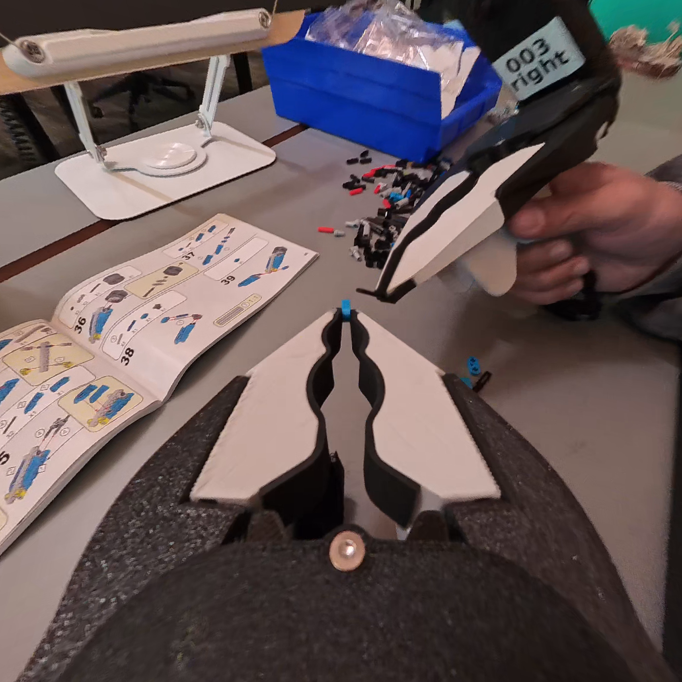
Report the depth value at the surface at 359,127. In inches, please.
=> 17.4
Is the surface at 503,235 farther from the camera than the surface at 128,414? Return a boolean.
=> False
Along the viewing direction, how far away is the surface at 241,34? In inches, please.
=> 11.7
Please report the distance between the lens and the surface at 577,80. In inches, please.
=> 6.8
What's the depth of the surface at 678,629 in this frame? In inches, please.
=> 5.6
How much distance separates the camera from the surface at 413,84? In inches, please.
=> 14.2
